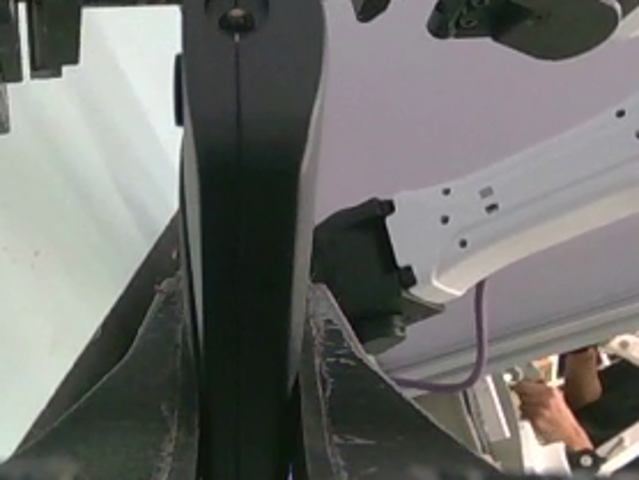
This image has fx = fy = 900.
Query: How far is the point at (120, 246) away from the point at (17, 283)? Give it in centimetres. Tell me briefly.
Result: The straight-line distance between the point at (120, 246) and the point at (17, 283) is 11.2 centimetres.
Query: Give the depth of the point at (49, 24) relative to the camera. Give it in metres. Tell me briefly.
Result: The camera sees the point at (49, 24) at a depth of 0.251 metres.
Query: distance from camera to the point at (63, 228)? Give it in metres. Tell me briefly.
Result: In camera coordinates, the point at (63, 228) has a depth of 0.483 metres.
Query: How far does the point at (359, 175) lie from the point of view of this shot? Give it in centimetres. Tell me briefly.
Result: The camera is separated from the point at (359, 175) by 91.4 centimetres.
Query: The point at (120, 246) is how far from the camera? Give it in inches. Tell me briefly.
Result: The distance between the lens and the point at (120, 246) is 21.1 inches.
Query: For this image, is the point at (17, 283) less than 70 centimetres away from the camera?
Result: Yes
